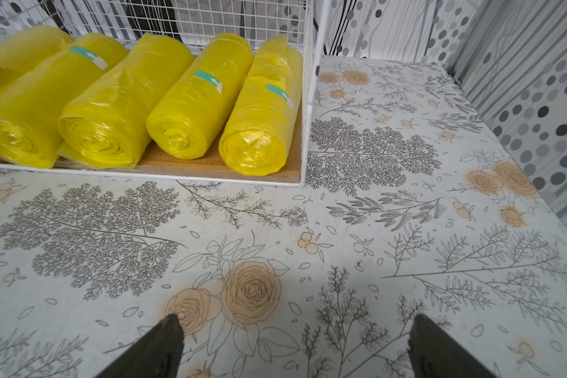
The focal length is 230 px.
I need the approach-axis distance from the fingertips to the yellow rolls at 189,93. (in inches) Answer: Approximately 5.2 in.
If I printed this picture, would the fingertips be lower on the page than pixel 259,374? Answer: No.
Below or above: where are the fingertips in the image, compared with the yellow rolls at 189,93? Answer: Below.
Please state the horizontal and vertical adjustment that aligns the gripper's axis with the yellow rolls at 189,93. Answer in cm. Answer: Left 8.4 cm, then up 7.1 cm.
